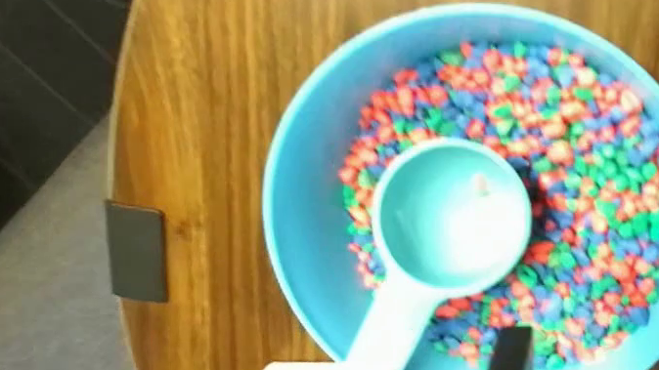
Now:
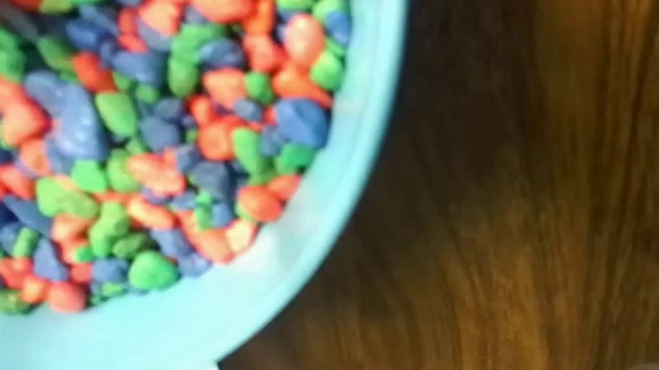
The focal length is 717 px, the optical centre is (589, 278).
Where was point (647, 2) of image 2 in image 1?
out of view
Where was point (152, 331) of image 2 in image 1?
out of view
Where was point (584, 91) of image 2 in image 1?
out of view
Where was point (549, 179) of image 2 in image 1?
out of view
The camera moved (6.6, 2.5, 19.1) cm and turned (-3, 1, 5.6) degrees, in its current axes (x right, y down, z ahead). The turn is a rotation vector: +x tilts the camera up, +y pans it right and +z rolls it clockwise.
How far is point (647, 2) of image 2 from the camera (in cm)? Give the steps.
In image 1: out of view, so can't triangulate
Depth ≈ 16.5 cm
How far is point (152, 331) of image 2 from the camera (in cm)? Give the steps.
In image 1: out of view, so can't triangulate
Depth ≈ 13.4 cm
